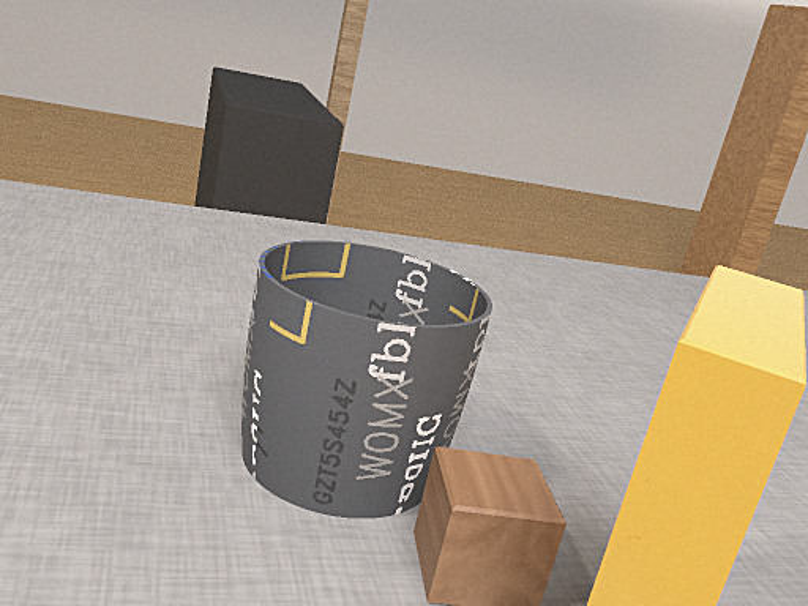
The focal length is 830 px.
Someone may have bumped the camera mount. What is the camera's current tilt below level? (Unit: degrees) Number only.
19
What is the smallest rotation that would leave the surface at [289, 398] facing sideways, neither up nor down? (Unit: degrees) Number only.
3
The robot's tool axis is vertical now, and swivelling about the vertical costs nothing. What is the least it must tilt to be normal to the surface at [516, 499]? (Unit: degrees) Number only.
0
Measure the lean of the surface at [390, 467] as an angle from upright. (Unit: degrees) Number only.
6
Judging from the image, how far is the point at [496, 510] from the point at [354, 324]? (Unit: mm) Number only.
70
